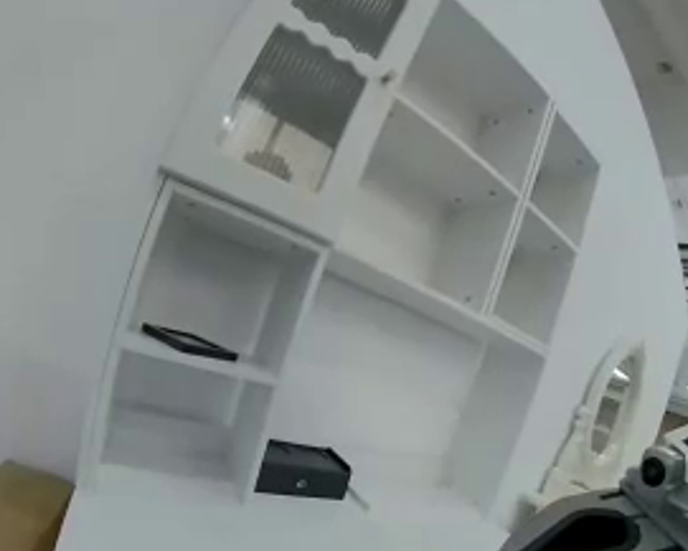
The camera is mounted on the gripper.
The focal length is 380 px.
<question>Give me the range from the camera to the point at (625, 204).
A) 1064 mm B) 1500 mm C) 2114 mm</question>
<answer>B</answer>
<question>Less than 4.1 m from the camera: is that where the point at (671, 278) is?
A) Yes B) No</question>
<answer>A</answer>
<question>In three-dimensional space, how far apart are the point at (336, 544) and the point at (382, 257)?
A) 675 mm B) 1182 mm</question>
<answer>A</answer>
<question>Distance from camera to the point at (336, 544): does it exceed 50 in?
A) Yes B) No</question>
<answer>B</answer>
